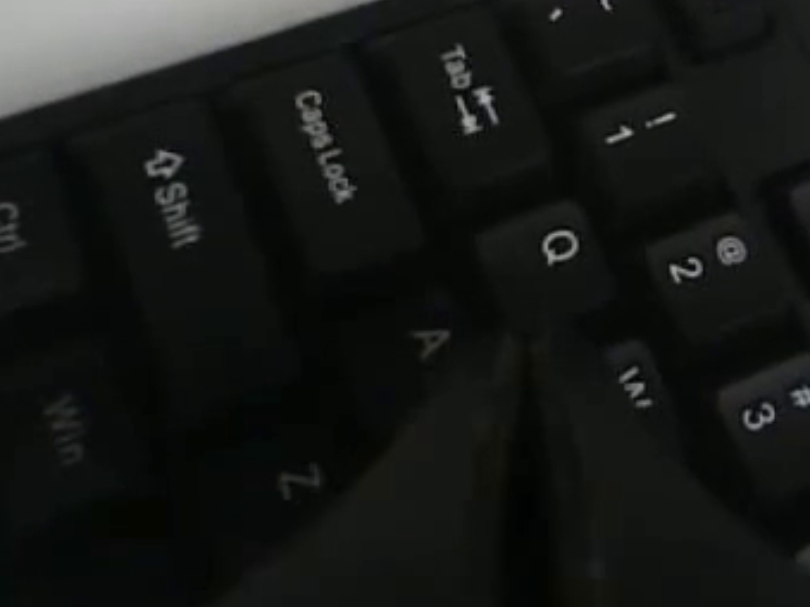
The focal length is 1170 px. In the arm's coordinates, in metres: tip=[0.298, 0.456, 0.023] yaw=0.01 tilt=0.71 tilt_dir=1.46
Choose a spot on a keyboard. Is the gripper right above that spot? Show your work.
Keyboard: pixel (115, 327)
Going straight down, the gripper lands at: (489, 496)
Gap right in the picture ≈ -0.046 m
Gap up in the picture ≈ 0.017 m
Picture right, in the arm's axes = (cos(yaw), sin(yaw)) = (cos(0.01), sin(0.01)) = (1.000, 0.010)
Picture up, in the arm's axes = (-sin(yaw), cos(yaw)) = (-0.010, 1.000)
Move = gap right * picture right + gap up * picture up = -0.046 * (1.000, 0.010) + 0.017 * (-0.010, 1.000) = (-0.046, 0.017) m
New position = tip + move = (0.298, 0.456) + (-0.046, 0.017) = (0.252, 0.473) m
Length of the move = sqrt((-0.046)^2 + 0.017^2) = 0.049 m
Lined up (within 0.02 m)? 0.049 >= 0.02, so no
